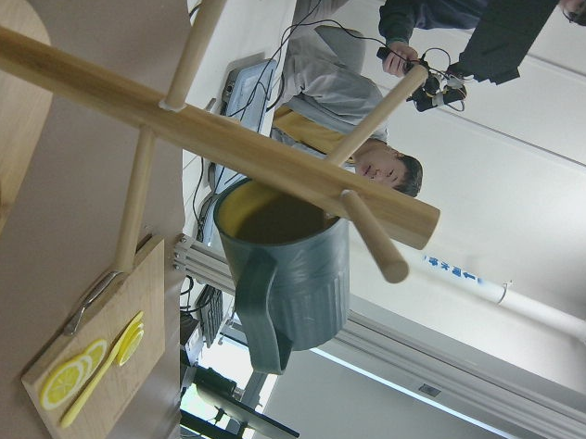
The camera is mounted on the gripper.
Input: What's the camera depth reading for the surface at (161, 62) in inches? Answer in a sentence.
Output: The picture puts the surface at (161, 62) at a depth of 18.2 inches.
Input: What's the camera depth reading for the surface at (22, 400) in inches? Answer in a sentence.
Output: The picture puts the surface at (22, 400) at a depth of 18.5 inches.
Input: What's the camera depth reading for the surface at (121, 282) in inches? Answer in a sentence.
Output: The picture puts the surface at (121, 282) at a depth of 21.7 inches.
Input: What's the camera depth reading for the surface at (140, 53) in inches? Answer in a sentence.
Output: The picture puts the surface at (140, 53) at a depth of 16.6 inches.
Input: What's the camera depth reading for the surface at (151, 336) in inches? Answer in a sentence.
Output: The picture puts the surface at (151, 336) at a depth of 29.0 inches.
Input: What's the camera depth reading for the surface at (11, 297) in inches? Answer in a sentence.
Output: The picture puts the surface at (11, 297) at a depth of 15.2 inches.
